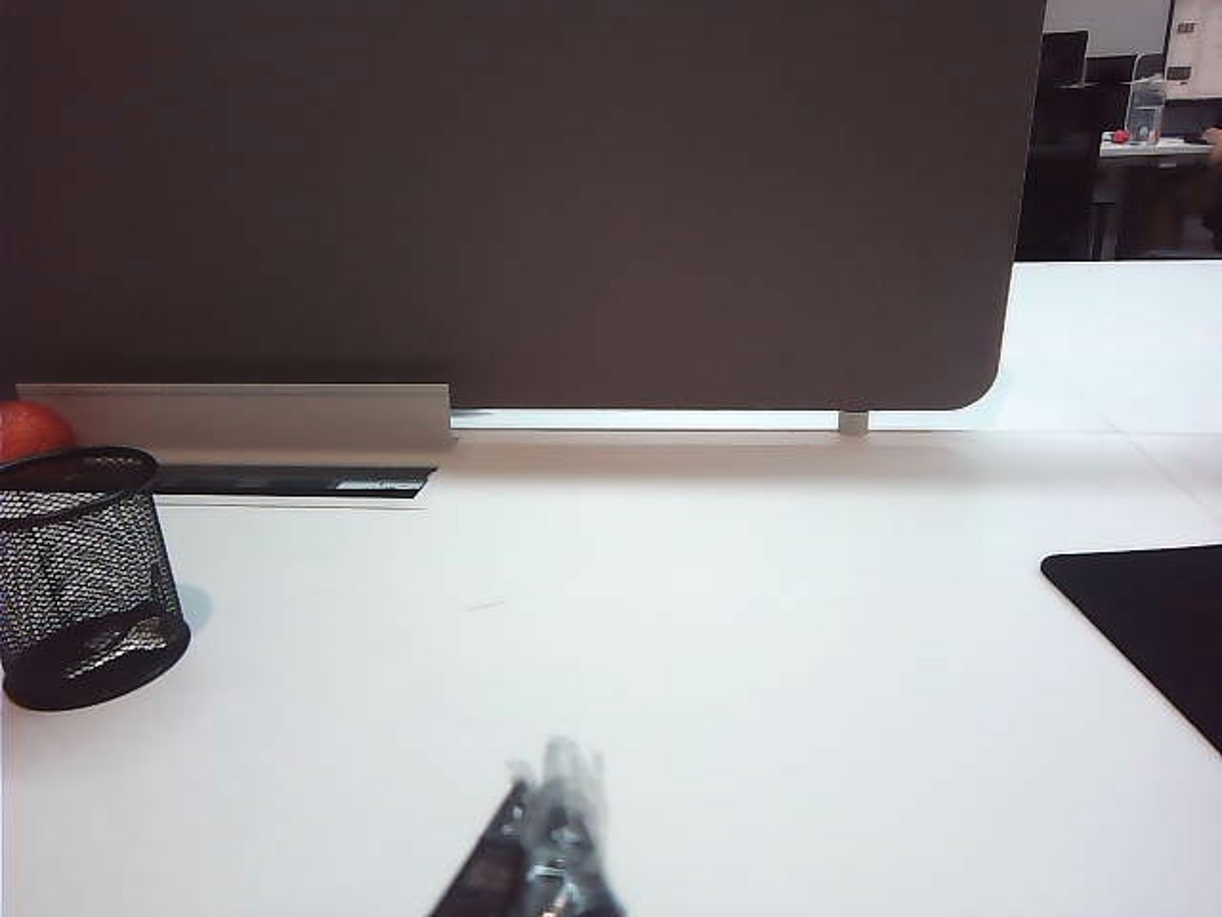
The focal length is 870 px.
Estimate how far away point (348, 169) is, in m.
0.649
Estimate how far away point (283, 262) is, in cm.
68.6
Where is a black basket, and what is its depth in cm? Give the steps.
Position in the image: (90, 616)
Edges: (66, 450), (102, 700)
Apparent size = √((102 − 66)² + (700 − 450)²) = 253 px
Physical size ≈ 12.9 cm
Distance = focal length × physical size ÷ apparent size = 870 × 12.9 ÷ 253 = 44.4 cm
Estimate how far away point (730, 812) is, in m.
0.334
